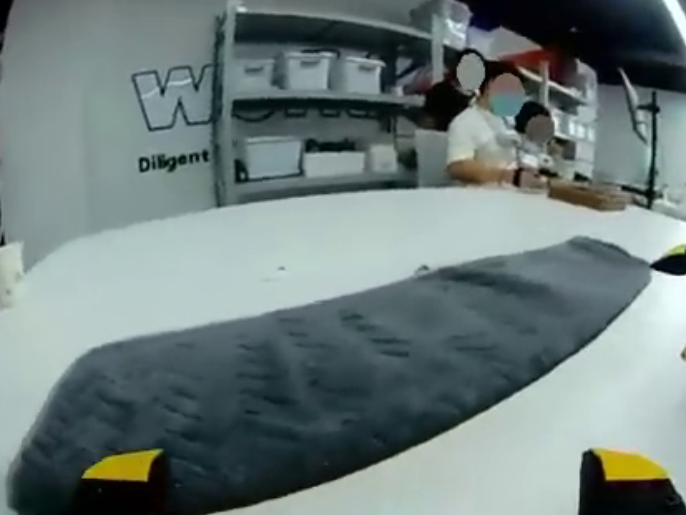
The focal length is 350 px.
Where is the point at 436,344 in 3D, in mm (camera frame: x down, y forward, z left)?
(62, 242, -67)

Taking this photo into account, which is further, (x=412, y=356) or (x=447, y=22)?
(x=447, y=22)

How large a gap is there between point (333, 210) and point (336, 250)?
32.4 centimetres

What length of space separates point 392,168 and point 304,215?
2.092 m

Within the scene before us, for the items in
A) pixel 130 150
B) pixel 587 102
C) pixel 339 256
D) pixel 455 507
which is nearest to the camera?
pixel 455 507

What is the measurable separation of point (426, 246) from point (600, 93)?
5886mm

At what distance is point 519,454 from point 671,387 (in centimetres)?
16.0

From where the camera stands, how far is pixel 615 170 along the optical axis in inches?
155.14

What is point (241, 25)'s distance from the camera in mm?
1902

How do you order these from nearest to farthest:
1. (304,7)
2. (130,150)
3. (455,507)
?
1. (455,507)
2. (130,150)
3. (304,7)

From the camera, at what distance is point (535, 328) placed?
0.844 feet

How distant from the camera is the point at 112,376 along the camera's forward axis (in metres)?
0.210

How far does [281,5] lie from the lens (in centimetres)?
223.8

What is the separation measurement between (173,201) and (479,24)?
372.0 cm

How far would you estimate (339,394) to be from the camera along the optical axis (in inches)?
7.56

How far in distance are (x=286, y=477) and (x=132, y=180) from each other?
257.3 centimetres

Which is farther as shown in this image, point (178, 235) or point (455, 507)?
point (178, 235)

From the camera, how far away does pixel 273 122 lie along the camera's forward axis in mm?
2561

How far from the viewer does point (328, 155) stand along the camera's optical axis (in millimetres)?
2445

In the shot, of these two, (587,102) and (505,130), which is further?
(587,102)

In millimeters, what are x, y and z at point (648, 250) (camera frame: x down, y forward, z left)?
(-41, 539, -640)

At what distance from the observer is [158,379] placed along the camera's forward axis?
0.686 feet

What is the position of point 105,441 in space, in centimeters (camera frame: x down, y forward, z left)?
(9.7, 14.6, 13.9)
